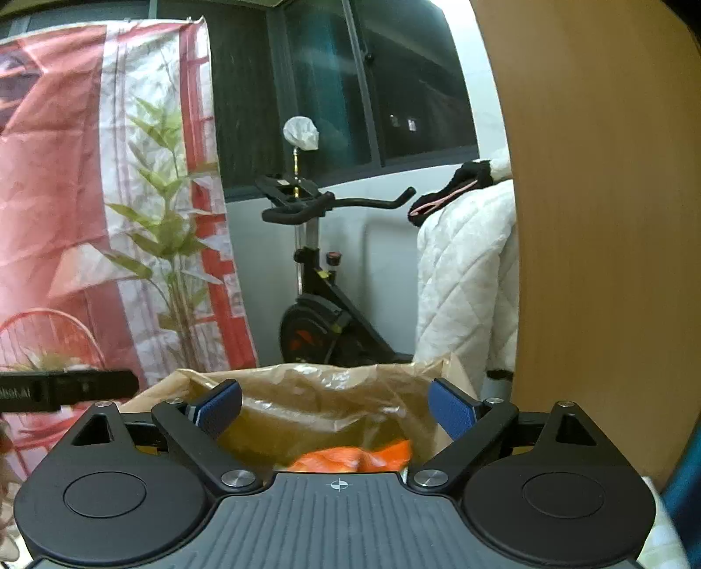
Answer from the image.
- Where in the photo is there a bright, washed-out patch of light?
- There is a bright, washed-out patch at the top, just right of the windows.
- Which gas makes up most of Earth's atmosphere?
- Nitrogen makes up most of Earth's atmosphere.
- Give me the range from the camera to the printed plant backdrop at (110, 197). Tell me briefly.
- Roughly 28.7 inches from the viewpoint.
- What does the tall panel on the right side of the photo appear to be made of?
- It appears to be made of wood or a wood-look board.
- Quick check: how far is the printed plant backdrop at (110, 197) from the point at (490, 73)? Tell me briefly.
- Approximately 46.7 inches.
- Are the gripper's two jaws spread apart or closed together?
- The two jaws are spread apart.
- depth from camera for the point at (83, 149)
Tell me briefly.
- Roughly 25.3 inches from the viewpoint.
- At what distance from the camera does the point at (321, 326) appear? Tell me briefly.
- I'd estimate 45.6 inches.
